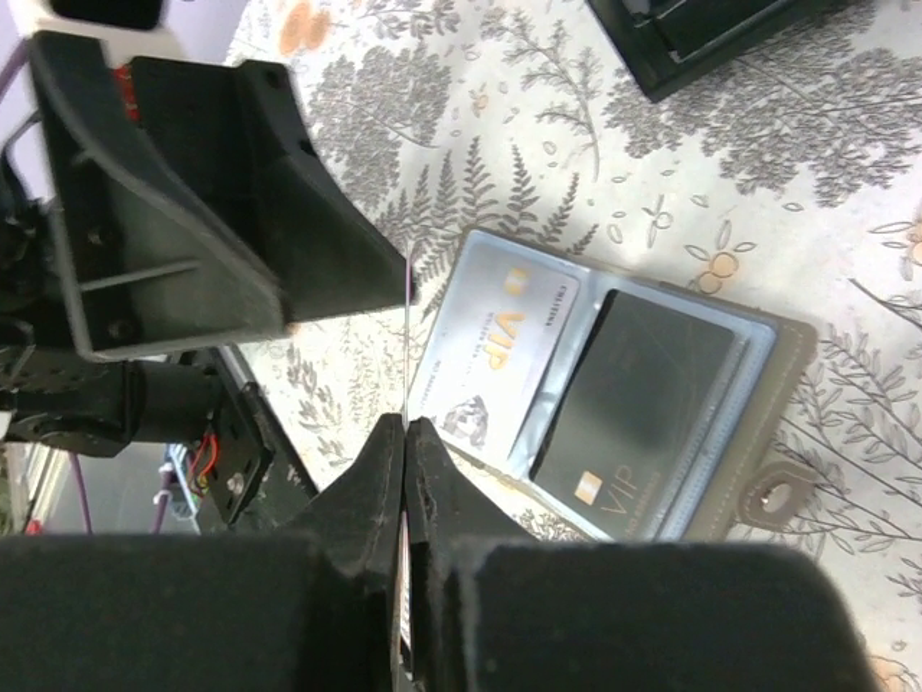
### For a vector drawn from the dark card at 644,389 to the pale VIP credit card at 504,310 in image coordinates, does its horizontal component point right or left?
left

### If the arm must stay on the far side of the pale VIP credit card at 504,310 from the dark card at 644,389, which side of the pale VIP credit card at 504,310 should it be on, left or right?
left

